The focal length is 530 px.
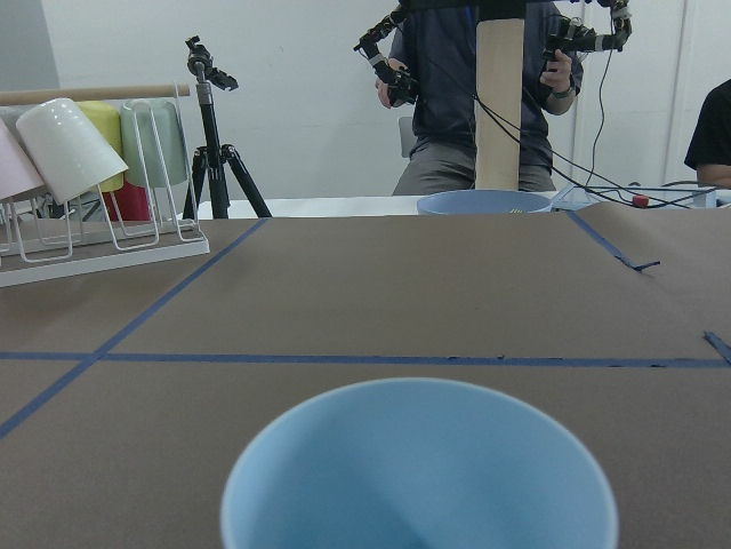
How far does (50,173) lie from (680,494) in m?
0.539

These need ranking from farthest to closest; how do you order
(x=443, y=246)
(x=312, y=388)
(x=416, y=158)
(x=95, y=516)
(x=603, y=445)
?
(x=416, y=158) → (x=443, y=246) → (x=312, y=388) → (x=603, y=445) → (x=95, y=516)

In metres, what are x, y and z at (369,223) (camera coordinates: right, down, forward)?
(0.004, -0.069, 0.675)

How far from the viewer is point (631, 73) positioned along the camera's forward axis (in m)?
2.354

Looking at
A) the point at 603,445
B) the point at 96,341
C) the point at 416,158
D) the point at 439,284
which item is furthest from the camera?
the point at 416,158

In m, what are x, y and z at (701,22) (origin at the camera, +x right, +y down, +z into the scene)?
(1.440, -1.094, 2.261)

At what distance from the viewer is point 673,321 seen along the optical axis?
36.6 cm

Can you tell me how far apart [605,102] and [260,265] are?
2.353 m

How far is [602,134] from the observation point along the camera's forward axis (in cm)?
244.8

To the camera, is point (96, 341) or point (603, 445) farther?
point (96, 341)

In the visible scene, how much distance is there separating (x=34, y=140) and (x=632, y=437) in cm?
52.8

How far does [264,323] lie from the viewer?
398 mm

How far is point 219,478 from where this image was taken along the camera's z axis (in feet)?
0.780

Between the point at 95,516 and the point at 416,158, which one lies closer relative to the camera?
the point at 95,516

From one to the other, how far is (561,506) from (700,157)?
1.723 metres

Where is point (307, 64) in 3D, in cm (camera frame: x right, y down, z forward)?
(-26.6, -97.0, 242.1)

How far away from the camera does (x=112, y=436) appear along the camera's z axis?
0.272 meters

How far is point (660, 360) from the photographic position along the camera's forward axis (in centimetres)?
31.6

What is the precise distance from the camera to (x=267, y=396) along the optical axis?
0.987ft

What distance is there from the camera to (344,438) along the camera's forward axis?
147mm

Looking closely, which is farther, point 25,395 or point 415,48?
point 415,48

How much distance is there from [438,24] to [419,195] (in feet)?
1.717

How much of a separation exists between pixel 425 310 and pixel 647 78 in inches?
97.03
